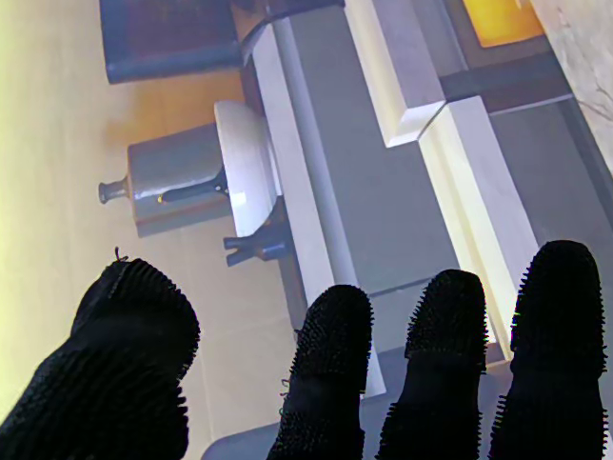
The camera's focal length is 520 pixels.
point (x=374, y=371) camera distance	0.399 m
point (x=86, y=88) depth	0.589 m
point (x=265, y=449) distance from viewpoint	0.390 m
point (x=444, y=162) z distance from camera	0.468 m
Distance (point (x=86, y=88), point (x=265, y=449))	0.408 m
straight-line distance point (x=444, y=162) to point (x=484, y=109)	0.069 m
